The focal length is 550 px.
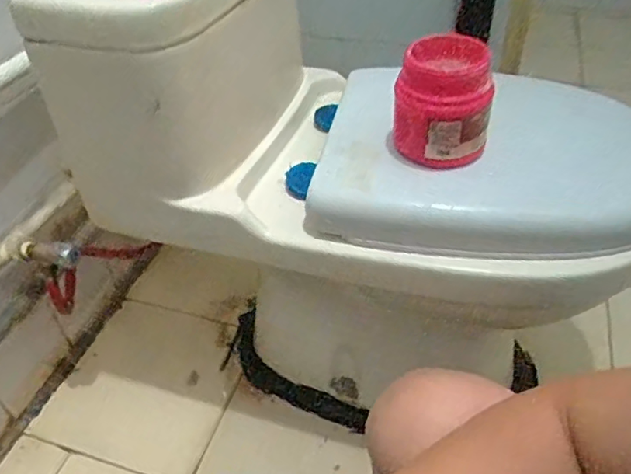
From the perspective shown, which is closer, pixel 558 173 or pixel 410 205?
pixel 410 205

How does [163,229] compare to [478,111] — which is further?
[163,229]

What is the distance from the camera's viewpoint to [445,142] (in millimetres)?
571

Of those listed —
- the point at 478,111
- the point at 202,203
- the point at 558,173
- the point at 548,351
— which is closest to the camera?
the point at 478,111

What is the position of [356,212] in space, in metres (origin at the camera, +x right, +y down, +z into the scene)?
(0.043, -0.026, 0.586)

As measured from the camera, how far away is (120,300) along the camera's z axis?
1083 millimetres

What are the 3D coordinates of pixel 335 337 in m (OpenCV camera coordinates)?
(0.030, 0.150, 0.828)

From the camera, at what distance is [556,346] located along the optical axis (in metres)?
0.962

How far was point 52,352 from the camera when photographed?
0.974 metres

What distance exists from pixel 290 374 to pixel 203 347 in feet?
0.617

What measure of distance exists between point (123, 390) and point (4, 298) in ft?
0.867

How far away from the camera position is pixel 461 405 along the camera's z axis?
0.426m

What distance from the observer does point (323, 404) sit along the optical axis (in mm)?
901

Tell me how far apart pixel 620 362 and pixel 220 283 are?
799 mm

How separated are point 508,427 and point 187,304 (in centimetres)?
79.9

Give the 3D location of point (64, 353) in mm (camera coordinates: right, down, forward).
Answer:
(-449, 209, 988)

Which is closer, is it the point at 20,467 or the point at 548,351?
the point at 20,467

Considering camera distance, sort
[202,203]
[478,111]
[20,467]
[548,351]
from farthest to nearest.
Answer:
[548,351]
[20,467]
[202,203]
[478,111]

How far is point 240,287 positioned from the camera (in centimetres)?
106.9

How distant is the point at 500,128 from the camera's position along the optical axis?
0.582 metres

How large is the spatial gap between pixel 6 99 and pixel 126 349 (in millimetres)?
546

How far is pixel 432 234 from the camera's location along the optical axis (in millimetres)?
573

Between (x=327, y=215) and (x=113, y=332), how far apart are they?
24.69 inches
